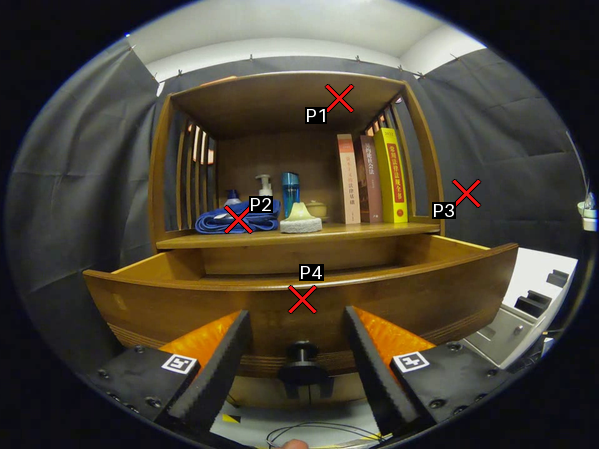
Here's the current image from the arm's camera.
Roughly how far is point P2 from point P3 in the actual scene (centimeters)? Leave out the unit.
147.6

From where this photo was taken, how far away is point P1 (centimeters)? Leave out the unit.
44.3

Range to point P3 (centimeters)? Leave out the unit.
106.6

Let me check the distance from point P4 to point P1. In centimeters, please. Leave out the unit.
55.7

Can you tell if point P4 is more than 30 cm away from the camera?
no

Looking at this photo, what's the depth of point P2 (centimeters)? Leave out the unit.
43.1

